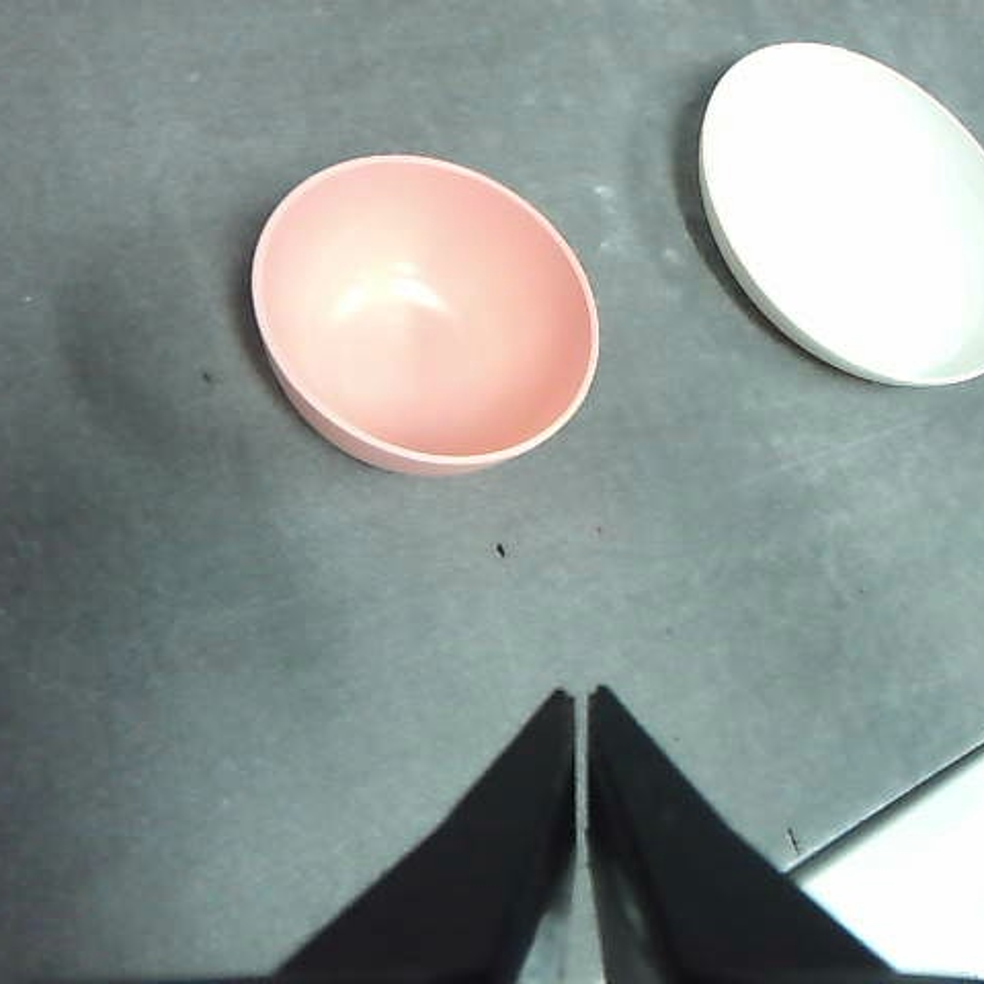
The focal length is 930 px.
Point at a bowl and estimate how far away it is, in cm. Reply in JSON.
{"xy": [425, 306], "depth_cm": 37.1}
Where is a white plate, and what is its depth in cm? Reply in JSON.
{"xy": [866, 220], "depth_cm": 49.6}
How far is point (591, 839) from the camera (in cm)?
11.7
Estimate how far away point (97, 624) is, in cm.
29.7
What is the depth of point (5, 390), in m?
0.31
